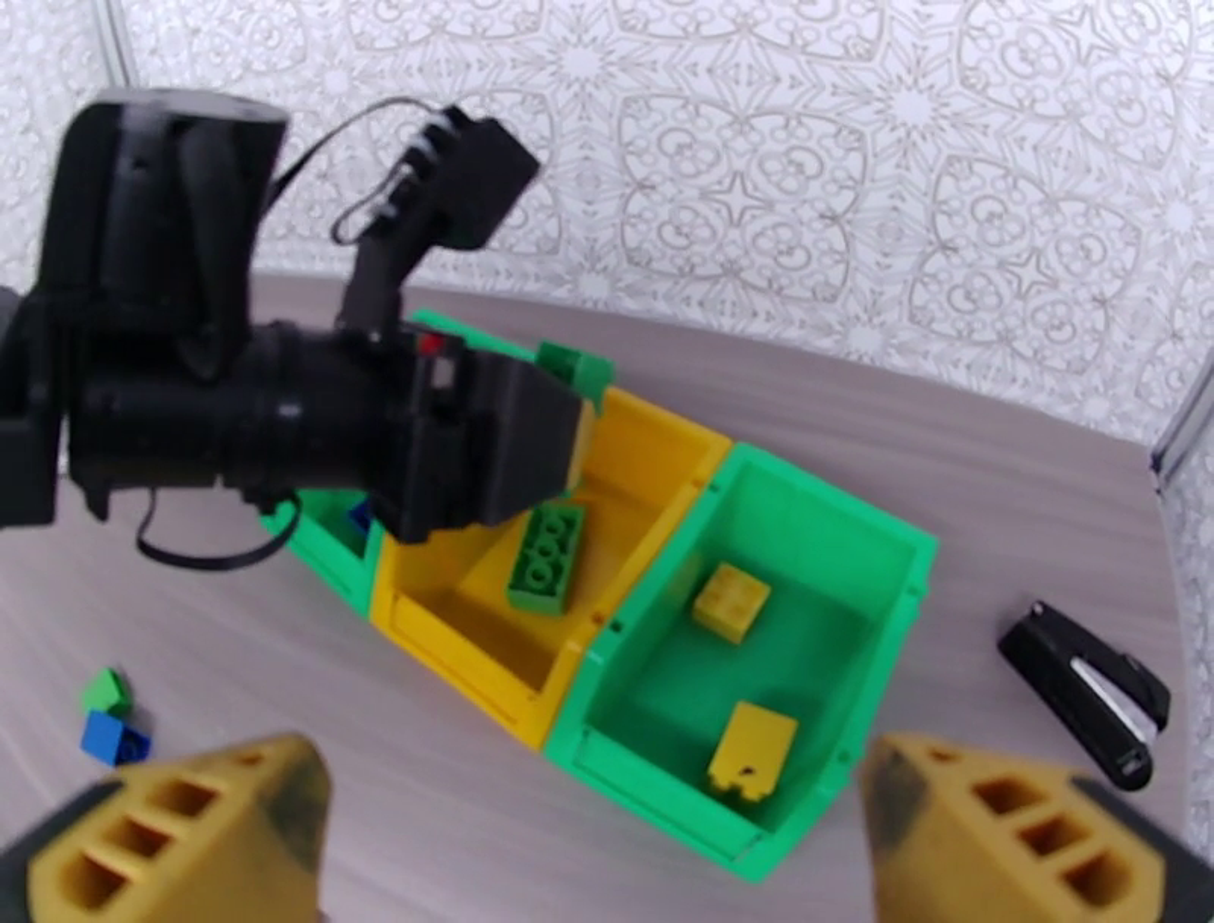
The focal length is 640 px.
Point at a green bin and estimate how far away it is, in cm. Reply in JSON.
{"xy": [659, 683], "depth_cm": 32.2}
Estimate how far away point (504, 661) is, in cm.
33.5
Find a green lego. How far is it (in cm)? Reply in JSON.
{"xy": [537, 588], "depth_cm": 34.3}
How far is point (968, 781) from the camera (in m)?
0.068
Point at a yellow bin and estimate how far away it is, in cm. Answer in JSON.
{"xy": [625, 469], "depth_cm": 38.6}
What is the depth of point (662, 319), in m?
0.563
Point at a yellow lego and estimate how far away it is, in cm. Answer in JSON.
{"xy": [756, 741], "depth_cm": 27.0}
